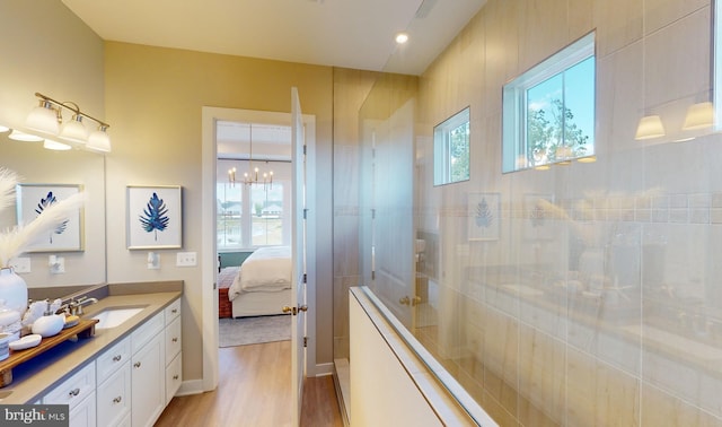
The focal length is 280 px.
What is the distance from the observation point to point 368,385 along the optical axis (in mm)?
1458

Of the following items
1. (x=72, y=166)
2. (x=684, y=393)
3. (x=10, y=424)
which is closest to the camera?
(x=684, y=393)

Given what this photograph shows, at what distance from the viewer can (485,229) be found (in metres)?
1.53

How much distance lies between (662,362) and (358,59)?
263cm

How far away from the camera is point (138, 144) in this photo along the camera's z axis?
2293 millimetres

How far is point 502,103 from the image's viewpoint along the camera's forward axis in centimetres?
146

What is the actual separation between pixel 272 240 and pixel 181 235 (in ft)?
14.4

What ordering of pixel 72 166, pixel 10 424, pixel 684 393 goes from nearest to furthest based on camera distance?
1. pixel 684 393
2. pixel 10 424
3. pixel 72 166

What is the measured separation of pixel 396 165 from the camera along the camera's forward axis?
6.86ft

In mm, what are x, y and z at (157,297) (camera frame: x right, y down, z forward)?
(-1587, 655, 2215)

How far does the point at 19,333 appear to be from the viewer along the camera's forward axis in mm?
1298

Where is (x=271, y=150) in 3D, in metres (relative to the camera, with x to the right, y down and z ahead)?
(-1.93, -1.35, 6.11)

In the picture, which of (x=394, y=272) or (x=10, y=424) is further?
(x=394, y=272)

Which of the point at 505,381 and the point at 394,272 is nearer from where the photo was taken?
the point at 505,381

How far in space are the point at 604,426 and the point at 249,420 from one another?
2.11 m

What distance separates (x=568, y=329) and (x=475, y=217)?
644 millimetres

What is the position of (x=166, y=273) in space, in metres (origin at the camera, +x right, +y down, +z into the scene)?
(-1.60, 0.50, 2.33)

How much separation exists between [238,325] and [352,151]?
2.78 metres

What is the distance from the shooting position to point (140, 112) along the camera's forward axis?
7.52ft

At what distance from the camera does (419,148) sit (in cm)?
184

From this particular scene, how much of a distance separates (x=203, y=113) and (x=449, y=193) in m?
2.09

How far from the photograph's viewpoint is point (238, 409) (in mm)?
2180

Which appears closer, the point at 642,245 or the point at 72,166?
the point at 642,245
